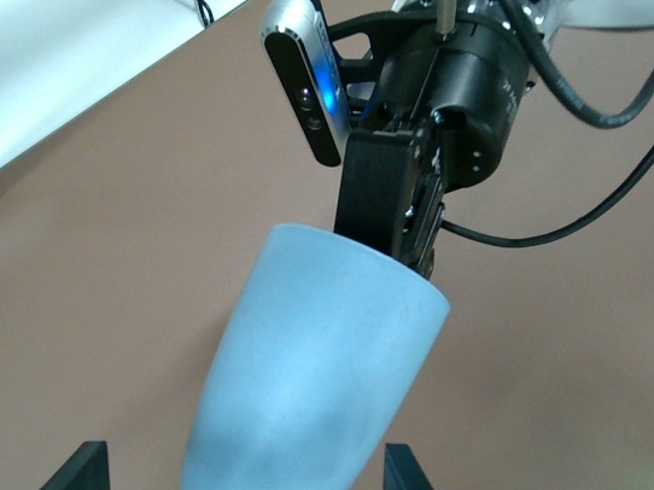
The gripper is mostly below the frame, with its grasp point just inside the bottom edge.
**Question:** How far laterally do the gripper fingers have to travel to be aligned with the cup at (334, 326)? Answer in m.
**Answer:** 0.03 m to the right

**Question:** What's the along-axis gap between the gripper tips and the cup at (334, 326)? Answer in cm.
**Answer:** 2 cm

